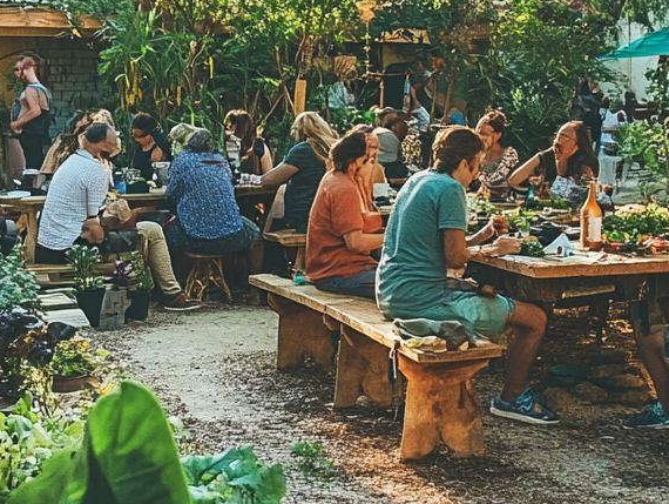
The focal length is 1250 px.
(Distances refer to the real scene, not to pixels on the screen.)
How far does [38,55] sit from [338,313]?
11.6 metres

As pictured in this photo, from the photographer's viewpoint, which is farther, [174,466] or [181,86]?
[181,86]

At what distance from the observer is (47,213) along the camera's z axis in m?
9.59

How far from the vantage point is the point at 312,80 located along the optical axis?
17.0 m

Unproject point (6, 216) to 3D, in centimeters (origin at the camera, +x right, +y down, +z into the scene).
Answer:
(-287, -31, 1085)

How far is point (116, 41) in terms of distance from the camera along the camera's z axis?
589 inches

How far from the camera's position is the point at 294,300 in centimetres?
788

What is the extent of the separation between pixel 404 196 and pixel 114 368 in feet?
6.11

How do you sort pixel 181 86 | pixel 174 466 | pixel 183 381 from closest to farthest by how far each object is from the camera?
pixel 174 466
pixel 183 381
pixel 181 86

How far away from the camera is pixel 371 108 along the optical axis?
20.3m

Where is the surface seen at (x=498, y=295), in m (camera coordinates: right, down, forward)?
(0.91, 0.24, 7.07)

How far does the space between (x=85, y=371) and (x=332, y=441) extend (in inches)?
54.3

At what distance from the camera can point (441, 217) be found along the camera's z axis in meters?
6.34

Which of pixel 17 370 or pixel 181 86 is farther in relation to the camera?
pixel 181 86

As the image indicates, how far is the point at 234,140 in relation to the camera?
12.8 m

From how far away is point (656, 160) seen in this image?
1419cm

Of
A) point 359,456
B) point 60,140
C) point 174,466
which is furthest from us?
point 60,140

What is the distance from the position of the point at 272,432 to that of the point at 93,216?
3.59 metres

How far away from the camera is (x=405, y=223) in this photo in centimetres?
643

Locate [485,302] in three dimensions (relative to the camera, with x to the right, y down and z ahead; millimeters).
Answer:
(770, 259, 6458)

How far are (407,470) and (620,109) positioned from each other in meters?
18.6

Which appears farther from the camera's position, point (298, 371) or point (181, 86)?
point (181, 86)

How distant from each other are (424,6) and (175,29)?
653cm
